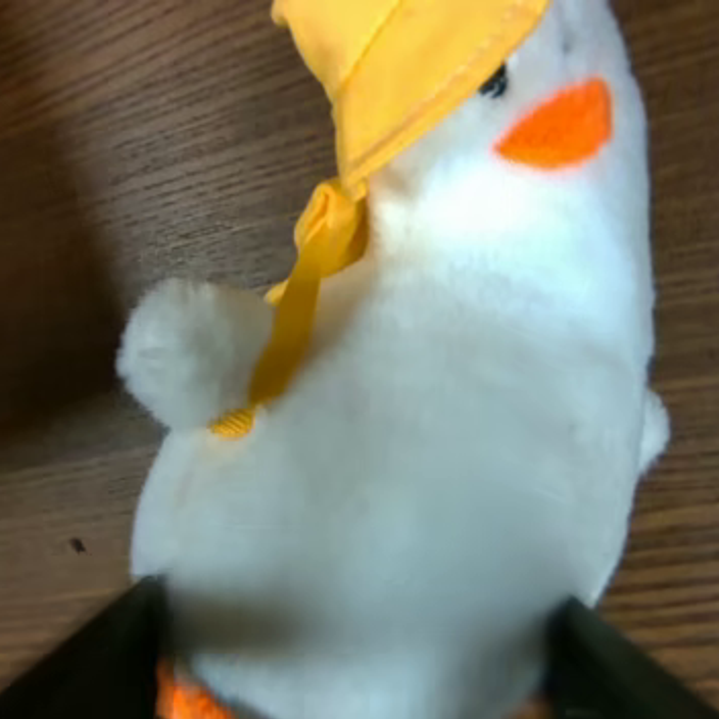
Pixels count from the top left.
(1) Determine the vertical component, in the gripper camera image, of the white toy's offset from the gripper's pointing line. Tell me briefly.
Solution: The white toy is 2.0cm up.
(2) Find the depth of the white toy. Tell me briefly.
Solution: The depth is 7.8cm.
